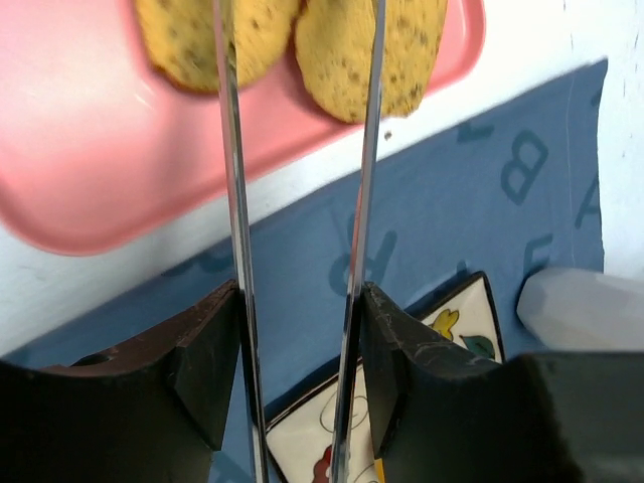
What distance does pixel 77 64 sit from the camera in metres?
0.174

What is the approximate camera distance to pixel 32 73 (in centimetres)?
16.7

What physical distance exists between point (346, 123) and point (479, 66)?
12.6cm

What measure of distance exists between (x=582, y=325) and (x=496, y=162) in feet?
0.488

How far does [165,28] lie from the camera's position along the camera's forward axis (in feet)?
0.556

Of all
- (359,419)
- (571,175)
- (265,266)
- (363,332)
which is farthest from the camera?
(571,175)

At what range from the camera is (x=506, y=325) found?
37.2 centimetres

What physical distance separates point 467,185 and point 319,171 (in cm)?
13.1

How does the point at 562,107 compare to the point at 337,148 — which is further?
the point at 562,107

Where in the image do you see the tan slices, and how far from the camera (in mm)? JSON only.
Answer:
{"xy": [342, 60], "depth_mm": 203}

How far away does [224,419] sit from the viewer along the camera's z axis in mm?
121

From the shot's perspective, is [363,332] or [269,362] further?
[269,362]

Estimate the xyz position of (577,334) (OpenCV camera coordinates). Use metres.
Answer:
(0.215, 0.073, 0.320)

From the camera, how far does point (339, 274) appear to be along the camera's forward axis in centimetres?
26.7

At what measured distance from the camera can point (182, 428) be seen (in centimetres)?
8.3

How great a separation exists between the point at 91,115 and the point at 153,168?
0.035m

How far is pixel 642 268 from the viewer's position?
1.615ft

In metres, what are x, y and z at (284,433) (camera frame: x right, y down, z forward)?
(-0.019, 0.120, 0.251)

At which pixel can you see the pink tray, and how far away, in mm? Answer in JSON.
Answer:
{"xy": [91, 171], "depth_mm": 185}
